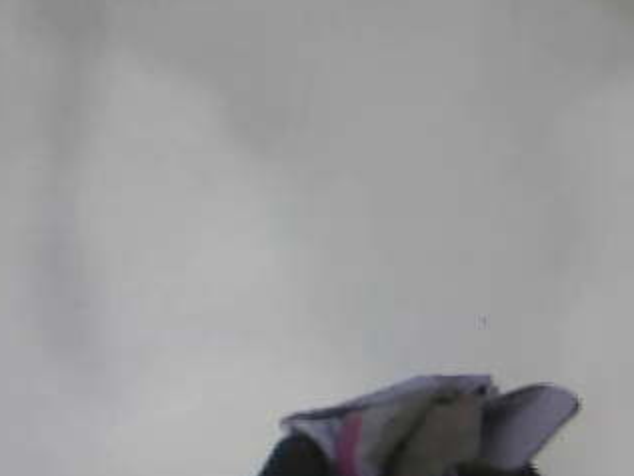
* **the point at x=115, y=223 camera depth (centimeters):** 24.1
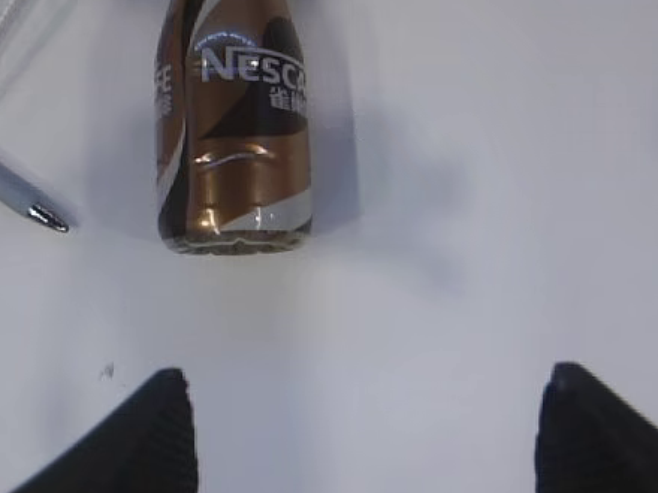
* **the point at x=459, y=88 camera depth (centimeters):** 31.1
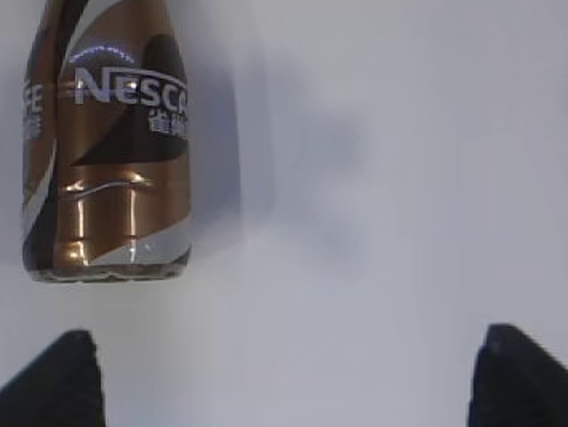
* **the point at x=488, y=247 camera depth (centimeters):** 31.6
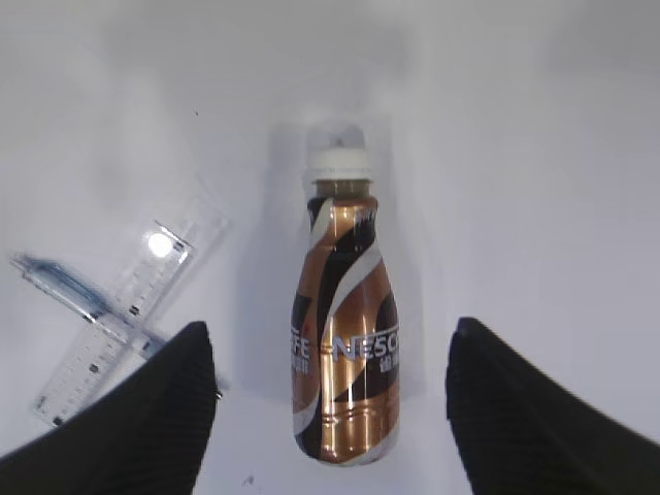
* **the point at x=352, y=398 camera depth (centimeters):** 24.7
